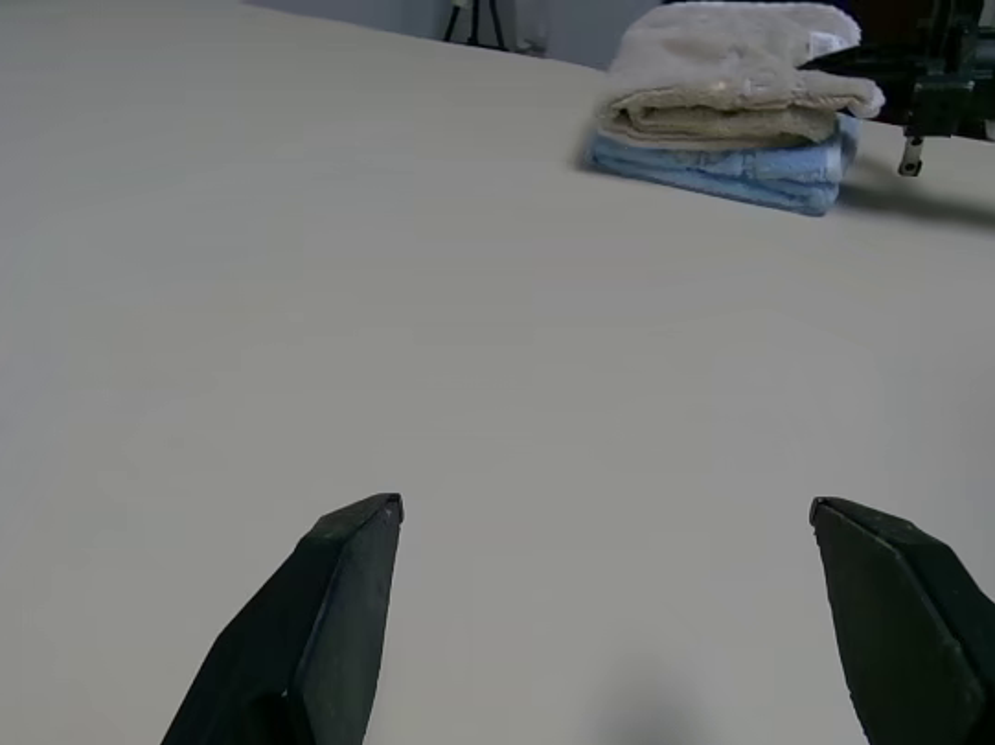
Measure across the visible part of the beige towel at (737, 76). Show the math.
Actual size ≈ 16.2 cm
Edges: (609, 76), (837, 76)
Size in pixels = 837 − 609 = 228 px
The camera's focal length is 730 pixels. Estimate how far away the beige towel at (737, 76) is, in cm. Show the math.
Distance from the camera = focal length × actual size / size in pixels = 730 × 16.2 / 228 = 51.9 cm
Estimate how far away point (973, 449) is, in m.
0.326
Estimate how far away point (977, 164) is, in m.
0.683
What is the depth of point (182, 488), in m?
0.263
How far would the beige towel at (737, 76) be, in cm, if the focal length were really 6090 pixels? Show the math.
Distance from the camera = focal length × actual size / size in pixels = 6090 × 16.2 / 228 = 432.7 cm
